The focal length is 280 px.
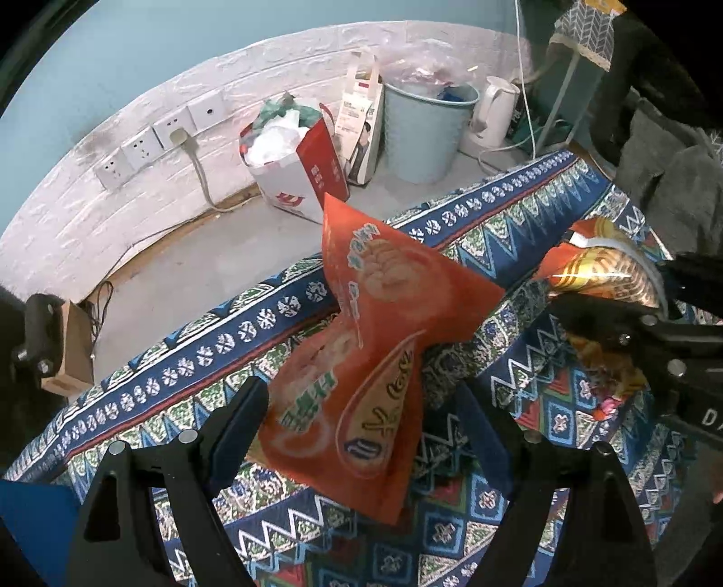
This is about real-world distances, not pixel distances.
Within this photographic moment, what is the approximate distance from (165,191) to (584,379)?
2.643 ft

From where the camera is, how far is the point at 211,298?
0.577m

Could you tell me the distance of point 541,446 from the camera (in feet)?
0.204

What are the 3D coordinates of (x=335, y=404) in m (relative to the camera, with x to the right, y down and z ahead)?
(-0.008, 0.035, 0.091)

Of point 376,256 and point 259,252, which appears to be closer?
point 376,256

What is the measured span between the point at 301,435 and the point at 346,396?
0.031 m

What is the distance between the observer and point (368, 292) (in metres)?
0.092

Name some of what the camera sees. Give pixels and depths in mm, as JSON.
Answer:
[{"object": "orange-red glossy snack bag", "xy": [375, 325], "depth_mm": 88}]

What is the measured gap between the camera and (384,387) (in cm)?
8.7

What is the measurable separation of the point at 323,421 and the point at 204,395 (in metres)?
0.082

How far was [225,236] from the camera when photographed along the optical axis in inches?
25.08

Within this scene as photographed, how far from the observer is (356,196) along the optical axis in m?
0.678

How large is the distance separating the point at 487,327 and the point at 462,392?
2.93 inches

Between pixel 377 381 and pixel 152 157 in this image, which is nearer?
pixel 377 381

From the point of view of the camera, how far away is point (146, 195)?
0.482m

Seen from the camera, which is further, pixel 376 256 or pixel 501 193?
pixel 501 193

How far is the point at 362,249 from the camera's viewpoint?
99mm

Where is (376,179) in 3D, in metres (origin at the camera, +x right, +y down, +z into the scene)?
(0.045, -0.340, 0.701)
